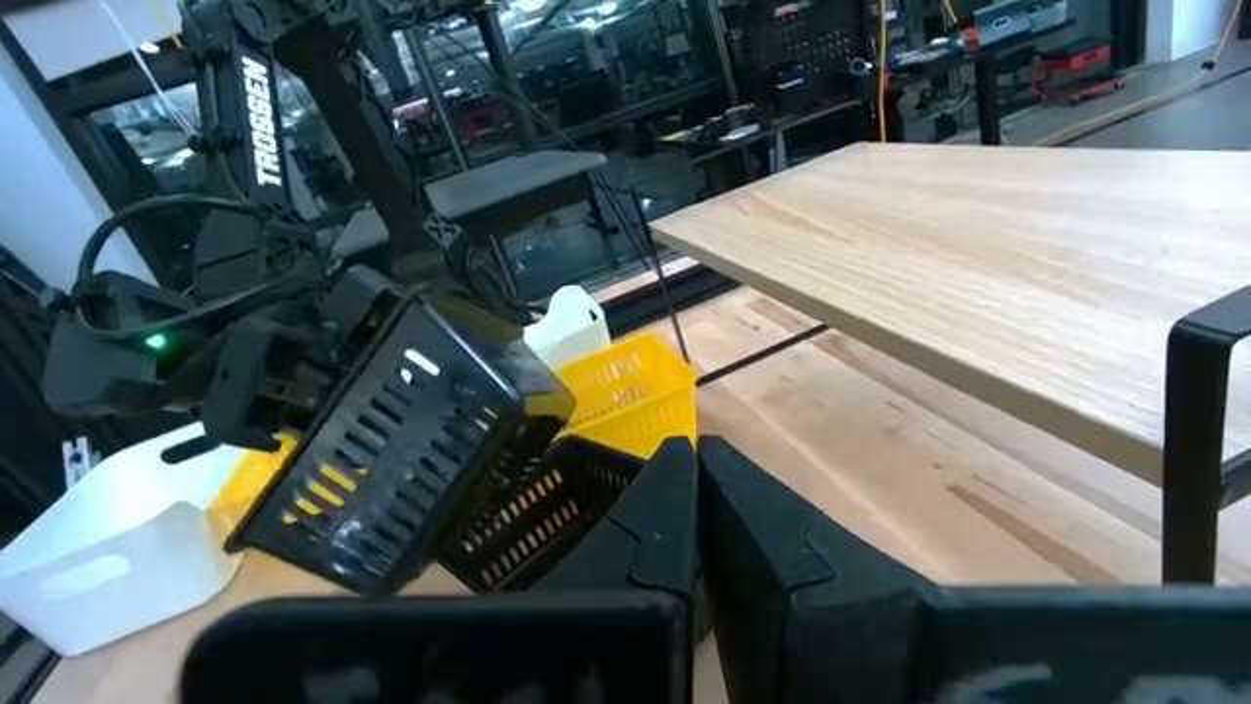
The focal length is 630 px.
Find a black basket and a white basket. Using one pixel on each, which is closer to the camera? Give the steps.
Black basket: at (518, 538), depth ≈ 36.2 cm
White basket: at (114, 564), depth ≈ 44.1 cm
Comparison: 36.2 < 44.1
Closer to the camera: black basket
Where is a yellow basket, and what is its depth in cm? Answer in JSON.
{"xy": [632, 382], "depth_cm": 52.4}
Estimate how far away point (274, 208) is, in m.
0.392
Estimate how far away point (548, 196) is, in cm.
111.1
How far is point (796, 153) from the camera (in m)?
2.486
